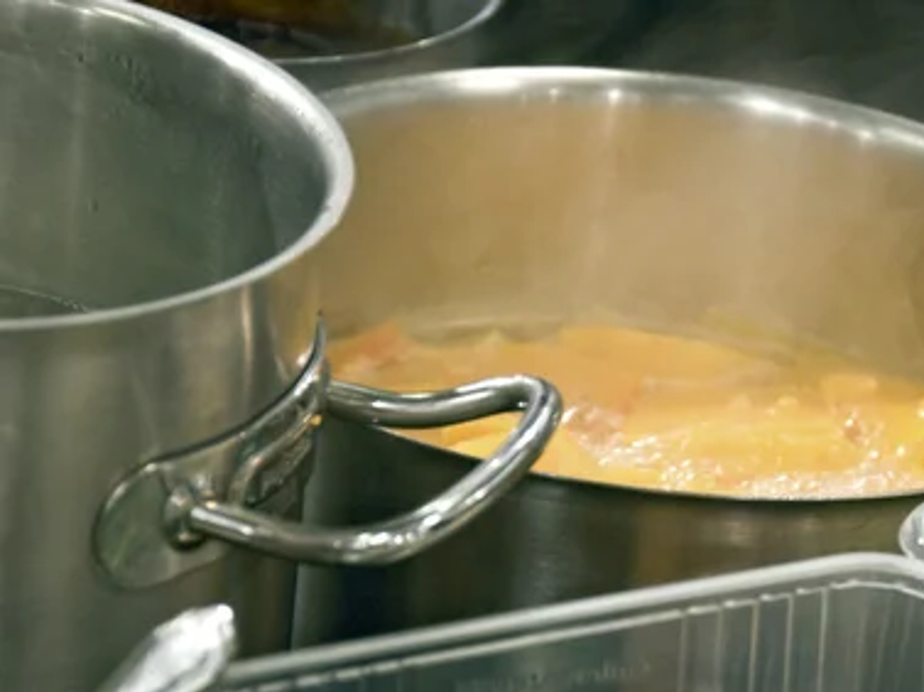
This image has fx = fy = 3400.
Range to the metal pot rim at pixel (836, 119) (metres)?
around 0.940 metres
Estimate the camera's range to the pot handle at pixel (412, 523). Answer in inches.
around 25.8 inches
